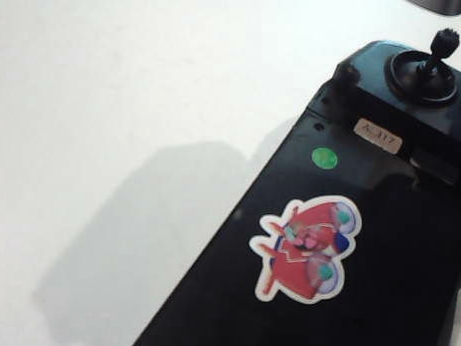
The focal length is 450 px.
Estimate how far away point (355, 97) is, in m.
0.18
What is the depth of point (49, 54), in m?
0.19
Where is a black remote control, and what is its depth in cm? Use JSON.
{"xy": [311, 310], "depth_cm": 14.2}
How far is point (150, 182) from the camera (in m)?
0.18
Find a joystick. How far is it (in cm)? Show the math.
Location: (419, 76)
Endpoints: (389, 65), (449, 67)
Apparent size = sqrt((449 - 389)^2 + (67 - 65)^2) = 60 px
Actual size ≈ 2.6 cm
Distance = focal length * actual size / apparent size = 450 * 2.6 / 60 = 19.5 cm
